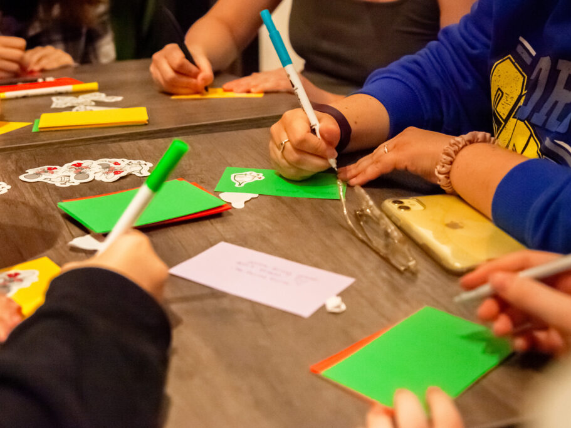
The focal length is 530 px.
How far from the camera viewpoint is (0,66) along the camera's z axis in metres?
1.44

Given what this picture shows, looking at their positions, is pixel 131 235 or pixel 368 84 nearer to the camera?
pixel 131 235

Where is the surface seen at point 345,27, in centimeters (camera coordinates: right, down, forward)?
(16, -51, 146)

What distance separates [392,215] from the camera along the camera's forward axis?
665 mm

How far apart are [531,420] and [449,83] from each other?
75cm

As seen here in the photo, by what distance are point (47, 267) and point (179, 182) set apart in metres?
0.23

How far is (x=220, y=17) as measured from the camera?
1.54 m

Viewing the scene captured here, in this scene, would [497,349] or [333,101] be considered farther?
[333,101]

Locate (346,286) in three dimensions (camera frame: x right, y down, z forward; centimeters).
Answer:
(6, 7, 54)

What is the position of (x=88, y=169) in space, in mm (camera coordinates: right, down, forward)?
(-303, -69, 828)

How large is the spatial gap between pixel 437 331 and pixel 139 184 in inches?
19.0

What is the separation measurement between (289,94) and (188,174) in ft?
1.78

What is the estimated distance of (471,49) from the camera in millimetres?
960

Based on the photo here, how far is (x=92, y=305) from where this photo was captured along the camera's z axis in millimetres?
426

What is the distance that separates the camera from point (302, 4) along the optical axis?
1.56 m

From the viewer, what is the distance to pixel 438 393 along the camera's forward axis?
391mm

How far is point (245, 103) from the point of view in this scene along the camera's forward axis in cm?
118

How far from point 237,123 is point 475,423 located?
0.79 metres

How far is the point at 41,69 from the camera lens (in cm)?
151

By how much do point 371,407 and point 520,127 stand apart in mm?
574

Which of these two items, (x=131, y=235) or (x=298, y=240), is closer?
(x=131, y=235)

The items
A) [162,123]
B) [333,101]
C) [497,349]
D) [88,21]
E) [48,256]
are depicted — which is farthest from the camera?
[88,21]

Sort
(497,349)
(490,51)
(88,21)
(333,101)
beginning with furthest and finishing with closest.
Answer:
1. (88,21)
2. (333,101)
3. (490,51)
4. (497,349)
